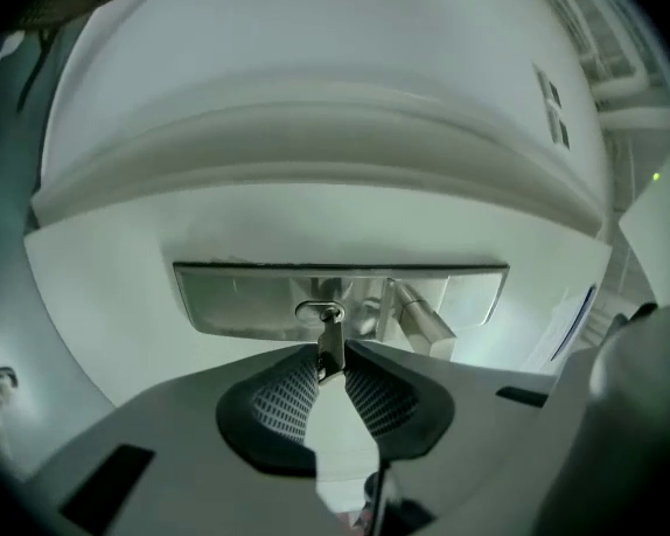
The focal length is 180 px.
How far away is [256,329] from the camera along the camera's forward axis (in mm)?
142

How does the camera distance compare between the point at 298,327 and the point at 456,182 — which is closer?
the point at 298,327

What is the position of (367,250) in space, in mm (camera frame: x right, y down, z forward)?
(25, -13, 134)

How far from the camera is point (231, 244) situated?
0.393 feet

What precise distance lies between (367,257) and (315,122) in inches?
5.50

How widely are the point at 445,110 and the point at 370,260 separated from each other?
0.205 metres

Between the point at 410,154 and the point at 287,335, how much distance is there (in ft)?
0.713

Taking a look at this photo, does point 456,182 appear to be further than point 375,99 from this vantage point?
Yes

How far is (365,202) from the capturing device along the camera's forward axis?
12.0cm

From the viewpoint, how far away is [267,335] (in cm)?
14.5

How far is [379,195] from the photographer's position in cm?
11.9

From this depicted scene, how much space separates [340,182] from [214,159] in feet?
0.442

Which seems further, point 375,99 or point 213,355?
point 213,355

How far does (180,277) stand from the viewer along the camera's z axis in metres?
0.118

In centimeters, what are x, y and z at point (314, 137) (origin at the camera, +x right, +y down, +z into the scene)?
(-1.9, -12.6, 14.4)

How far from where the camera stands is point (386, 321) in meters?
0.150

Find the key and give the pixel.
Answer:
(329, 334)

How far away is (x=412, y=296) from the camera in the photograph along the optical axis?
0.464 feet
